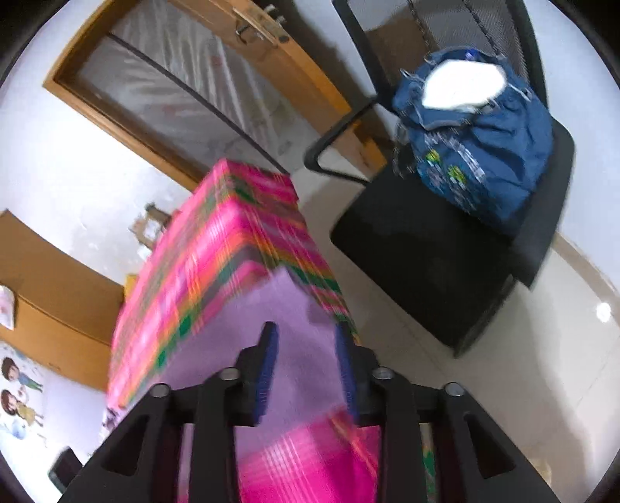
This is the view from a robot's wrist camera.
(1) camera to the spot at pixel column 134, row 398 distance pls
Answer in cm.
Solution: 31.1
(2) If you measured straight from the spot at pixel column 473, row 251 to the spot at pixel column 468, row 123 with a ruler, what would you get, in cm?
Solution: 24.2
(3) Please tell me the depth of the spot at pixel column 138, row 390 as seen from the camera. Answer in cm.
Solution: 30.6
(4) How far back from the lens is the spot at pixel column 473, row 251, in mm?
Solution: 370
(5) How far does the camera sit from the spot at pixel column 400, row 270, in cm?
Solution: 46.3
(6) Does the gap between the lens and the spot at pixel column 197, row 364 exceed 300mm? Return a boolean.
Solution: false
